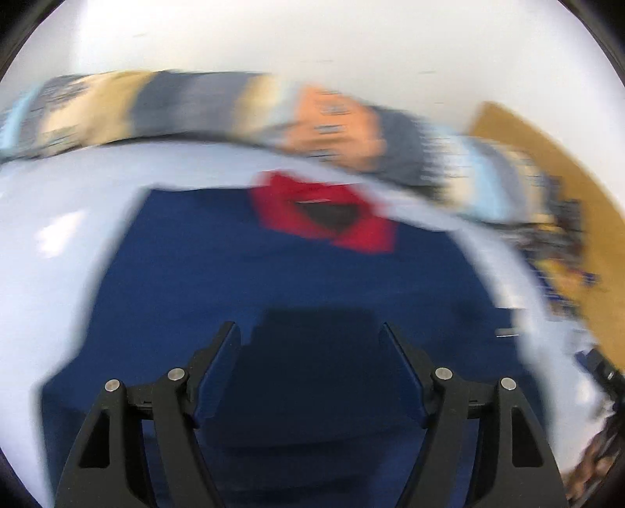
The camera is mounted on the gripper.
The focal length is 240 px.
Tell me the distance from the viewpoint to point [199, 219]. [mm]
Answer:
230 millimeters
Give me the range from the camera to point [110, 216]. [mm]
Answer:
224 millimeters
In this picture, how far from the camera is point [413, 215] (mm)?
Answer:
405 millimeters
Point [473, 186] from point [208, 364], distance (mm)?
Answer:
614 millimeters
Camera distance of point [208, 364] (mm)?
Answer:
78 millimeters
Which one is more in the foreground, point [228, 64] or point [346, 111]?
Answer:
point [346, 111]
